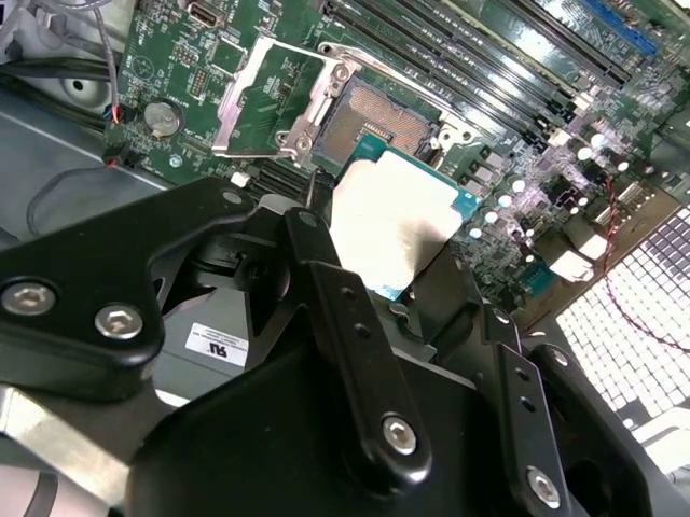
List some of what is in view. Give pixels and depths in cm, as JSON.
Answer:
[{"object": "cpu cover", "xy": [271, 97], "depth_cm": 24.3}]

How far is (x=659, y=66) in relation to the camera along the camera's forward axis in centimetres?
22.8

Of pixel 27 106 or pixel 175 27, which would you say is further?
pixel 27 106

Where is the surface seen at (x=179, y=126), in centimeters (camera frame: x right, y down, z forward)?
(-9.7, -7.6, 24.9)

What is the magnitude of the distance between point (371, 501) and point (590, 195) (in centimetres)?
27.3

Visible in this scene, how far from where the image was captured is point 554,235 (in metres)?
0.282

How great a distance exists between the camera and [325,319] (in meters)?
0.079

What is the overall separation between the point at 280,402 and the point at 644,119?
0.276 metres

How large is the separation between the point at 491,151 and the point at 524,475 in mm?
217

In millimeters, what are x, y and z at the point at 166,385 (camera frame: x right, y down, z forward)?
(-72, 53, 173)

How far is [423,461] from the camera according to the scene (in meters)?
0.061

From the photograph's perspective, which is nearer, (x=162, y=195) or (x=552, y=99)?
(x=162, y=195)

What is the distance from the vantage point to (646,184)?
25.8cm

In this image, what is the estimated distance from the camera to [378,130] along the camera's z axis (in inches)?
9.82

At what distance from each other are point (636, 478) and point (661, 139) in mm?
240

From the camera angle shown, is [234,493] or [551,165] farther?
[551,165]

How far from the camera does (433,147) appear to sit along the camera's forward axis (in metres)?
0.255

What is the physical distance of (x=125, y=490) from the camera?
5.4 centimetres
